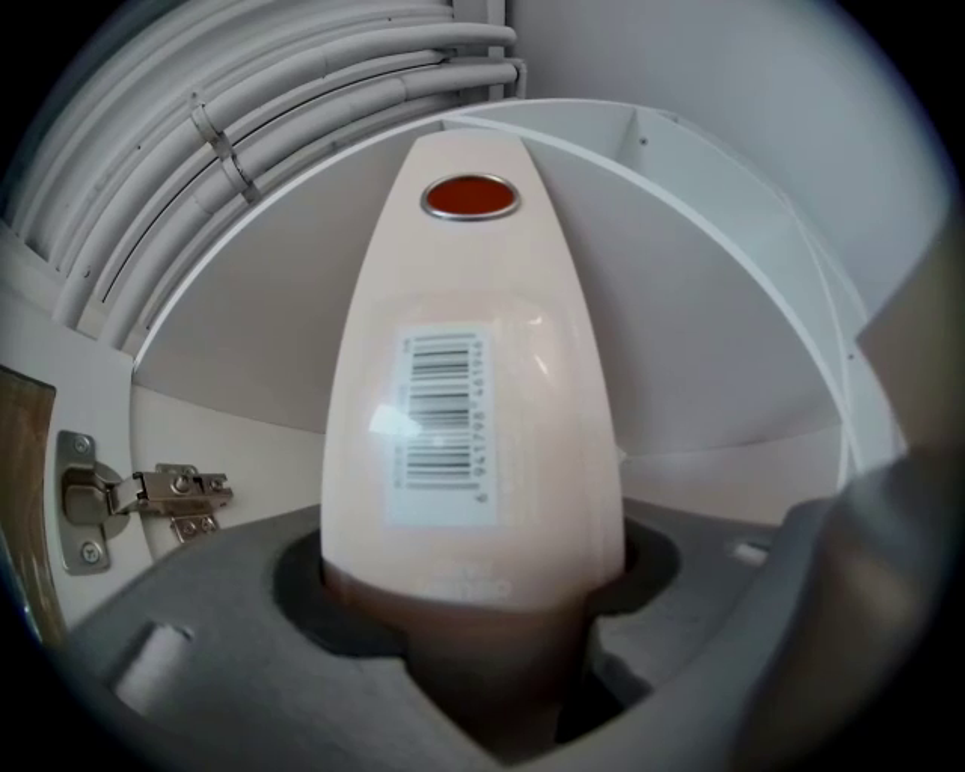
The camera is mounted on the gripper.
Operator: Estimate how far from the lens the barcode label is.
[A] 4.5 in
[B] 2.7 in
[C] 1.6 in
[D] 7.7 in
Robot: [B] 2.7 in
Operator: Measure the width of the barcode label from the image. In inches, please.
Robot: 1.2 in
